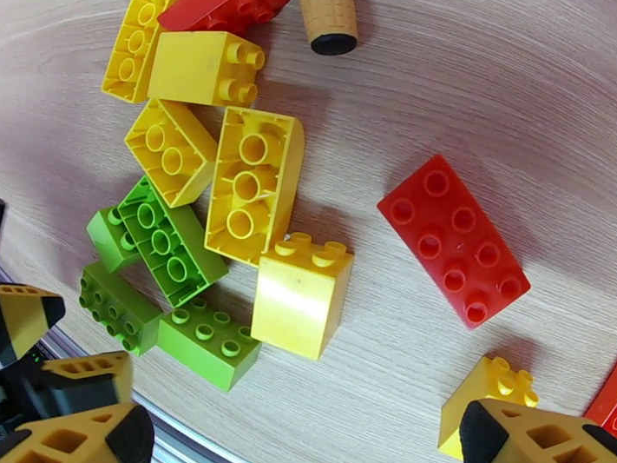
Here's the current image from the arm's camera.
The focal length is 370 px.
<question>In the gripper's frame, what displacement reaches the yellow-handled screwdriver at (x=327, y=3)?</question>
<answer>right 0.008m / up 0.115m / forward 0.088m</answer>
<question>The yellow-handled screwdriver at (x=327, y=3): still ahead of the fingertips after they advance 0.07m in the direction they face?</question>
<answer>yes</answer>
